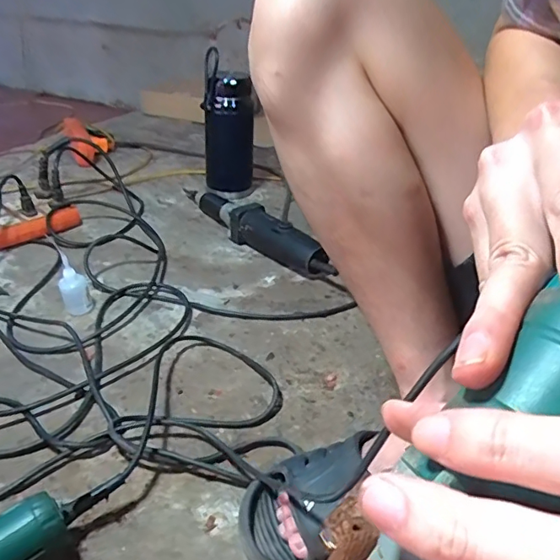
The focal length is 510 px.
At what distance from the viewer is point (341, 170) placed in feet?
1.174

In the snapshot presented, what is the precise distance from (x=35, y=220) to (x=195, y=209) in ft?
0.960

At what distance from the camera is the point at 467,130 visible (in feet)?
1.175

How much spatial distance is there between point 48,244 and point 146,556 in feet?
1.987

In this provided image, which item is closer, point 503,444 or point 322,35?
point 503,444

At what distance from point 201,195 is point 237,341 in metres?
0.431

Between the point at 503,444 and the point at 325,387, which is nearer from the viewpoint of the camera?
the point at 503,444

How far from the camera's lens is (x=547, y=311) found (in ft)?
0.476

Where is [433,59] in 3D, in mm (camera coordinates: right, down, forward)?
(104, -148, 340)

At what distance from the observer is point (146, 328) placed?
0.696m

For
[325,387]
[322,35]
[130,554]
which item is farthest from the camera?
[325,387]

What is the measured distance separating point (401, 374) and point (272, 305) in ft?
1.105

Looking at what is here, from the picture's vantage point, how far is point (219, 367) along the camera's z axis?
0.637 m

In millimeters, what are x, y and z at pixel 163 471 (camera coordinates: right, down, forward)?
(-119, 195, 513)

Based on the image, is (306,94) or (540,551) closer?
(540,551)

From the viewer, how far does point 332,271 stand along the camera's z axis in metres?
0.789

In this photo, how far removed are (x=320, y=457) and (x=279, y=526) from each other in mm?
71

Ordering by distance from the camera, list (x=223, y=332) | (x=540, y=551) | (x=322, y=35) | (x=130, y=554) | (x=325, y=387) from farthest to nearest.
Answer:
(x=223, y=332) → (x=325, y=387) → (x=130, y=554) → (x=322, y=35) → (x=540, y=551)

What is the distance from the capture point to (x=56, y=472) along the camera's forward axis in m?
0.498

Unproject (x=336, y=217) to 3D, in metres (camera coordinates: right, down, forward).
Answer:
(0.043, -0.048, 0.382)

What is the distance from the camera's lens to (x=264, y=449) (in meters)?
0.540

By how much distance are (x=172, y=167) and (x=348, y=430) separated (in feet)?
2.701

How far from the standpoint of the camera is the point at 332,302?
0.762 m
